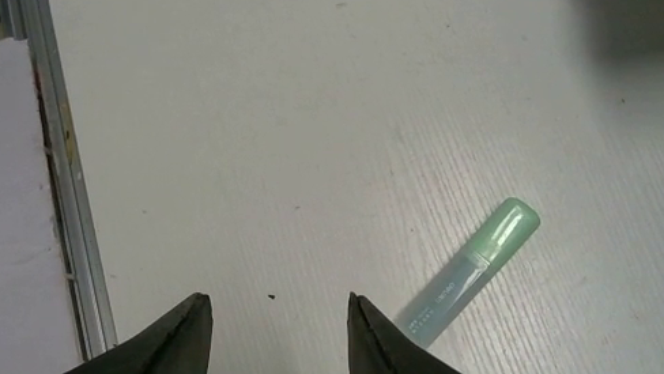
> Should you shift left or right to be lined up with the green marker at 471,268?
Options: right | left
right
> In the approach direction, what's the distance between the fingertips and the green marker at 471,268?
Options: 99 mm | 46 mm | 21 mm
99 mm
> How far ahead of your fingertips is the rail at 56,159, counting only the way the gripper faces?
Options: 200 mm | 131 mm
200 mm
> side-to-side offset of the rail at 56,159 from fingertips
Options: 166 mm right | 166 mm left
166 mm left
